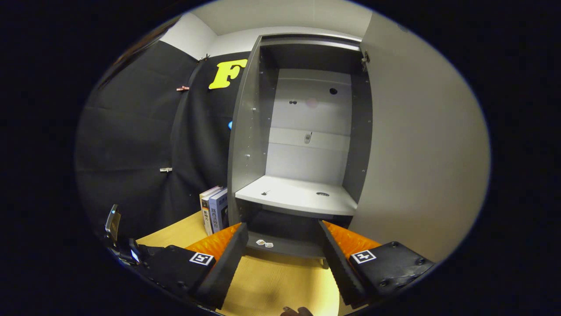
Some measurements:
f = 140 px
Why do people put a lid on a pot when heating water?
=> A lid keeps the heat in, so the water boils sooner.
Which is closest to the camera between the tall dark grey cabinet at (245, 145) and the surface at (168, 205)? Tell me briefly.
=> The tall dark grey cabinet at (245, 145) is closest.
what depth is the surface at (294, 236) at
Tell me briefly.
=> Close to 43.6 centimetres.
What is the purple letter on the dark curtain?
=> The letter is yellow, and it's an F.
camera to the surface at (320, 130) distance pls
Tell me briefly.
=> Depth: 54.8 centimetres.
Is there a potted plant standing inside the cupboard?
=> No, there is no potted plant in the cupboard.
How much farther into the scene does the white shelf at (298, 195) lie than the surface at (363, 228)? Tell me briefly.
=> The white shelf at (298, 195) is 15.7 centimetres farther back.
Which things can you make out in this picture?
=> There is an open cabinet with a pale shelf, a black curtain with a letter on it, some books, and a gripper with orange-and-black fingers.
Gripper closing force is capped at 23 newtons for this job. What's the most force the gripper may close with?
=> 23 newtons
